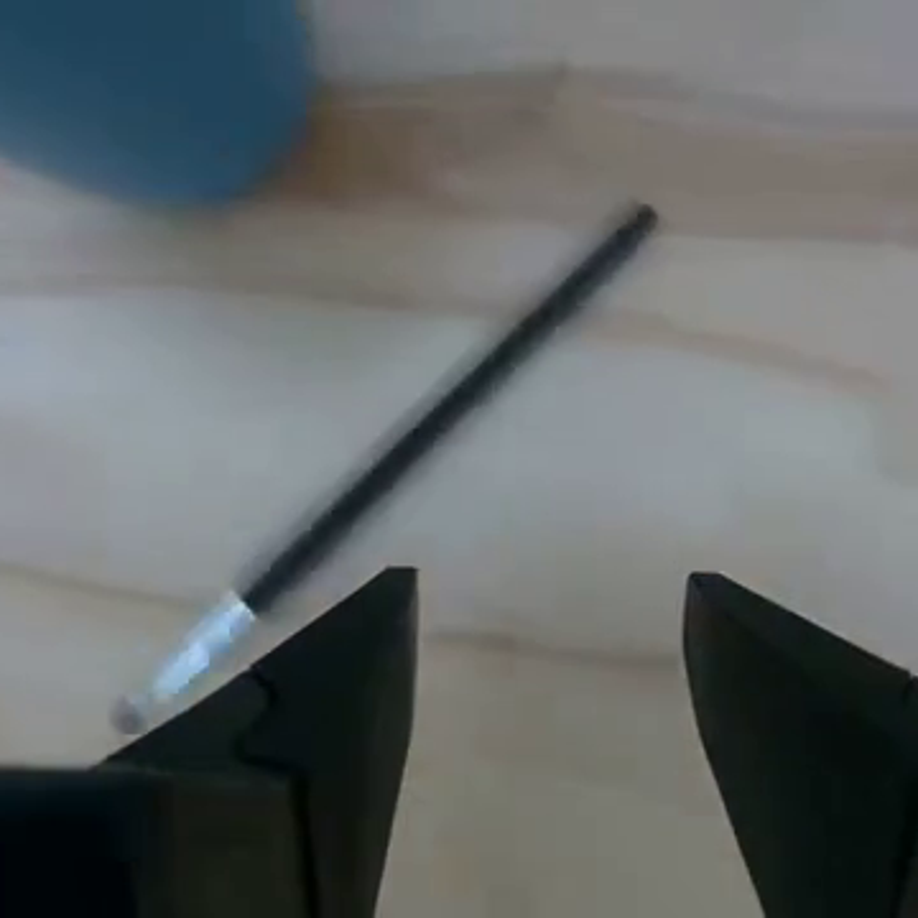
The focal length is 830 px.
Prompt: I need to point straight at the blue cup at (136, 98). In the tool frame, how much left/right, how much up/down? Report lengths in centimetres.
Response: 5.9 cm to the left, then 6.3 cm up

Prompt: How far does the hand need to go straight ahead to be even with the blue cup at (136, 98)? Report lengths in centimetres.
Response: approx. 3.3 cm

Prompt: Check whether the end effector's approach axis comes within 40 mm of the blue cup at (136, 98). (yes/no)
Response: no

